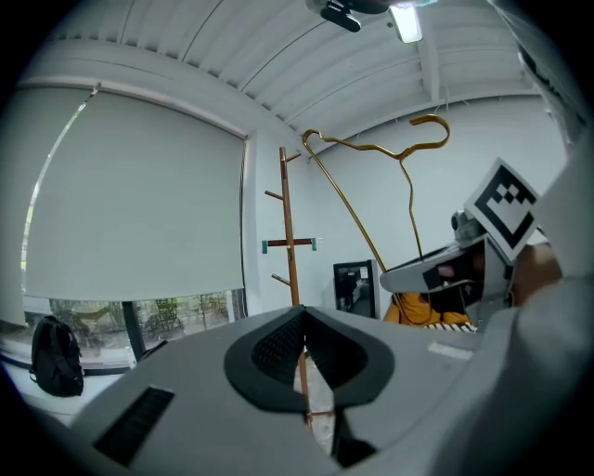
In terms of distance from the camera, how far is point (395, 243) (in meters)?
1.35

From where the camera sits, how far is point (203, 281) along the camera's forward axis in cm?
92.2

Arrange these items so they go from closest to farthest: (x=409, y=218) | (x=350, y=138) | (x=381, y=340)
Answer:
(x=381, y=340) → (x=409, y=218) → (x=350, y=138)

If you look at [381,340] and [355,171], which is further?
[355,171]

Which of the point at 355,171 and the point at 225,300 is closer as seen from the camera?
the point at 225,300

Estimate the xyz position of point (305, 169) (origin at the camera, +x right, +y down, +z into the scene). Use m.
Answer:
(0.105, -1.036, 2.017)

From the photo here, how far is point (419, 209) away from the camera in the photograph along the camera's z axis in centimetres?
120.2

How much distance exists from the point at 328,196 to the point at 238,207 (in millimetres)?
1225

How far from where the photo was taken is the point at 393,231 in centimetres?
137.3

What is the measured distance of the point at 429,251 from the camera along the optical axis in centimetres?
111.8

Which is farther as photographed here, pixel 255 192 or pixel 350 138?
pixel 350 138

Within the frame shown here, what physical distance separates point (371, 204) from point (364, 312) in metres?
1.21

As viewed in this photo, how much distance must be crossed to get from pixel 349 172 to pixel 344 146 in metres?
0.47

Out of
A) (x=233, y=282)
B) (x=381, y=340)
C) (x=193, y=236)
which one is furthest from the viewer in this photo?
(x=233, y=282)

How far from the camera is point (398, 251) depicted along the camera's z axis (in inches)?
52.18

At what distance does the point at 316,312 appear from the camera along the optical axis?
9.6 centimetres

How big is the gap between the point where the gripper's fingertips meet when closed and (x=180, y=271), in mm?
1118

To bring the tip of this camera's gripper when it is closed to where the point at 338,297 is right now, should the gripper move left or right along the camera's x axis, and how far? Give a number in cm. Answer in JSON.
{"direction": "right", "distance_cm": 39.3}

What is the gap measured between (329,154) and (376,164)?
752 mm

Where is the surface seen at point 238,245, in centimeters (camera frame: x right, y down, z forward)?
(-55.2, 8.0, 122.6)

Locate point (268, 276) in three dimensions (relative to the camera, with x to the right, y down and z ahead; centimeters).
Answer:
(-25.5, 33.3, 114.0)

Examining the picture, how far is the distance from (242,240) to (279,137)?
4.732ft

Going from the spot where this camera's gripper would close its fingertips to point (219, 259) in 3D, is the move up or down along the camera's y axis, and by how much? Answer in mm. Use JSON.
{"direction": "down", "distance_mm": 135}

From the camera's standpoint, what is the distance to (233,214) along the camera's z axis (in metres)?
1.23

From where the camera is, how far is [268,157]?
1.41m

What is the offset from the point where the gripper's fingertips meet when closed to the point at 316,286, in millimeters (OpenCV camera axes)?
(217, 566, 1569)

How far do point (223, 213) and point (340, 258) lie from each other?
1.44m
